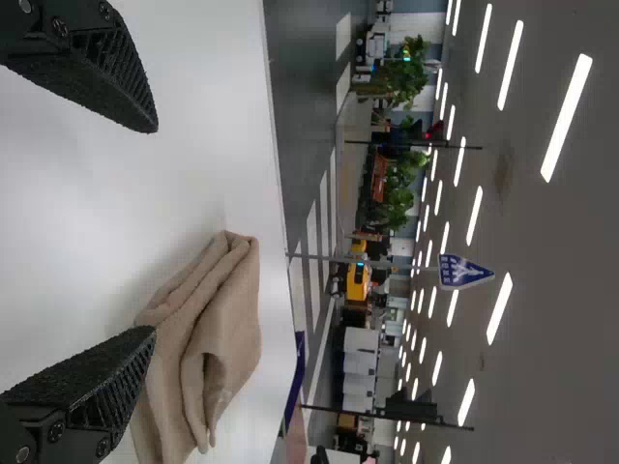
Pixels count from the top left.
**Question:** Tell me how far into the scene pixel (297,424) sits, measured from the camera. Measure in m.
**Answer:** 5.448 meters

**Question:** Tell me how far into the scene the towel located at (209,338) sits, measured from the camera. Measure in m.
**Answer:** 0.323 meters

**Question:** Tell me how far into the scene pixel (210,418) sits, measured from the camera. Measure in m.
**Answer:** 0.395 meters

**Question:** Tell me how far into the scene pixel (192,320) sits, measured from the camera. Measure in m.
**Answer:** 0.333 meters

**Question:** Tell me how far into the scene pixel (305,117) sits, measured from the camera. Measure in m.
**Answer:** 4.426 meters

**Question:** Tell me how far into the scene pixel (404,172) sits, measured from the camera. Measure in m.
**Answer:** 11.348 meters

